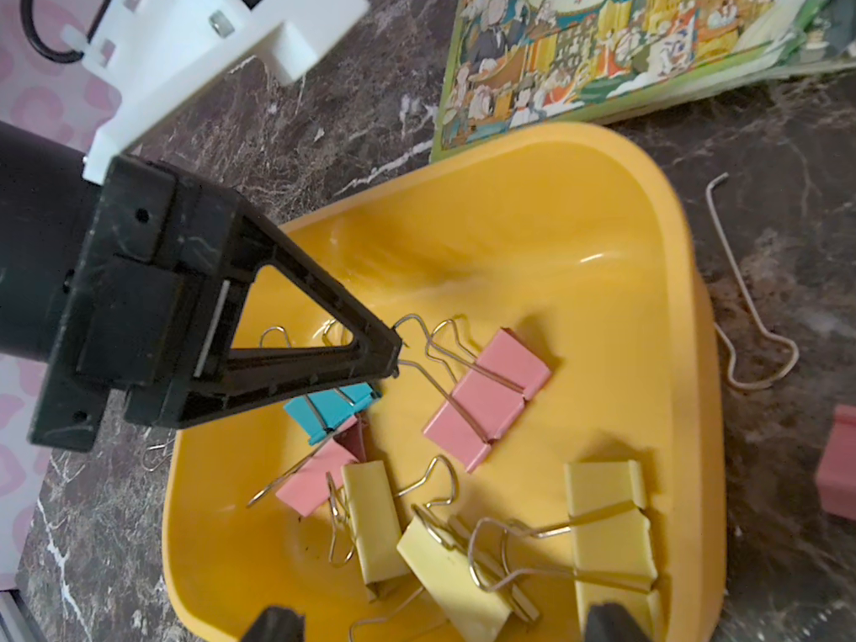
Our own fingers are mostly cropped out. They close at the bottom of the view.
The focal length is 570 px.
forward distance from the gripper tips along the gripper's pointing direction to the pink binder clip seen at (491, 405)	13cm
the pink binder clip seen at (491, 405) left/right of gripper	right
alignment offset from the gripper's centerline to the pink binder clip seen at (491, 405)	right 2cm, down 4cm
